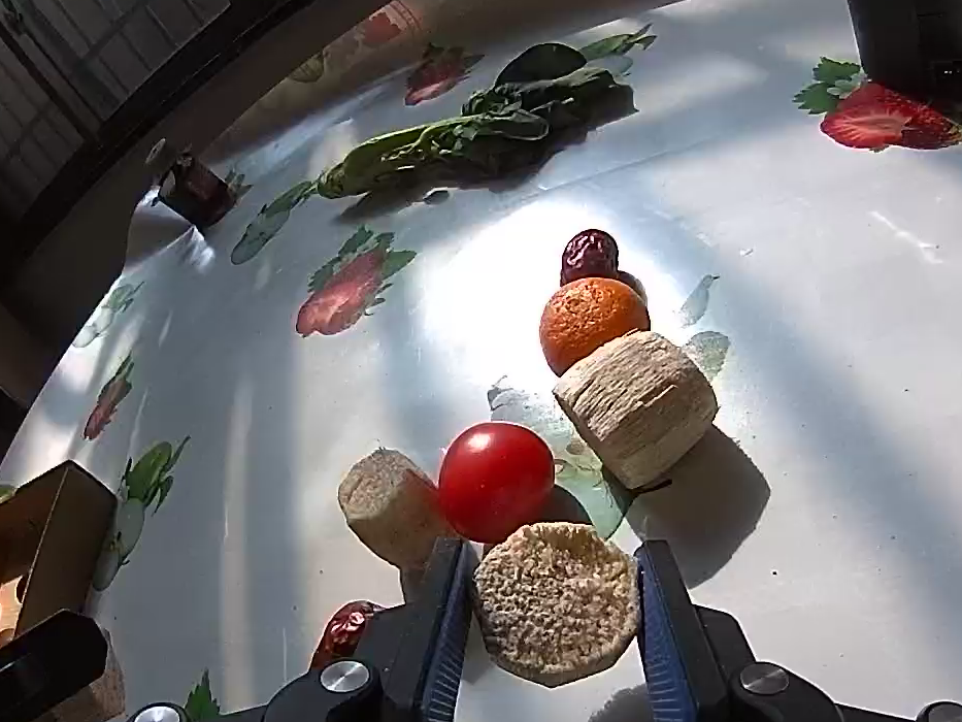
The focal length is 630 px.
**Question:** The beige chunk at (637, 398): how wide?
**Answer:** approx. 32 millimetres

**Question:** For my lab report, what is the width of the round beige slice at (557, 598)?
**Answer:** approx. 29 millimetres

**Question:** What's the spatial distance between the round beige slice at (557, 598) and the beige chunk at (637, 398)?
**Answer:** approx. 55 millimetres

**Question:** Which is at a greater distance from the camera, the beige chunk at (637, 398) or the round beige slice at (557, 598)?
**Answer:** the beige chunk

